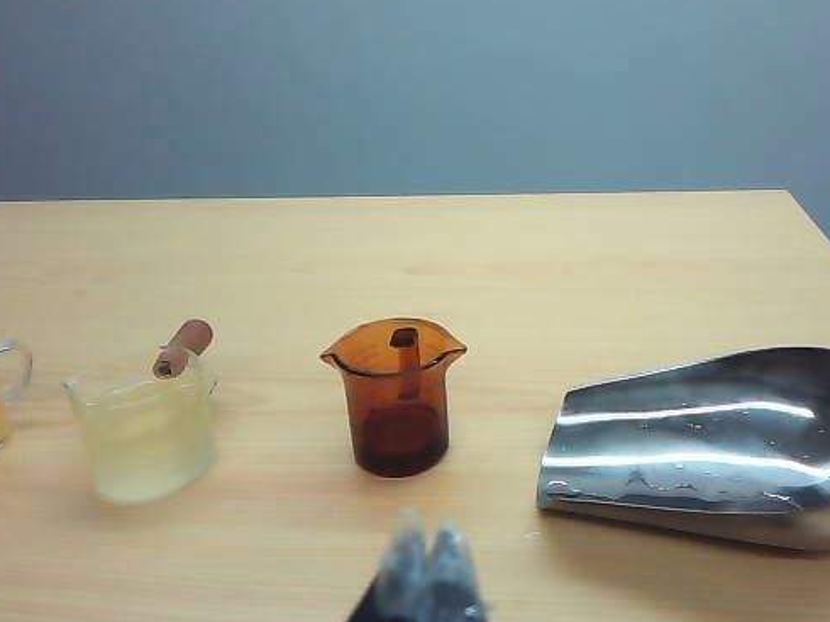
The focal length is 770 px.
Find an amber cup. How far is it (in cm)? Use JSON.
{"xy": [403, 375], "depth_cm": 36.3}
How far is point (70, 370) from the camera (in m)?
0.497
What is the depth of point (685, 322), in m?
0.523
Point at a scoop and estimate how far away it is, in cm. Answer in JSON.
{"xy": [785, 446], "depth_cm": 36.1}
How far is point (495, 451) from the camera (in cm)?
40.1
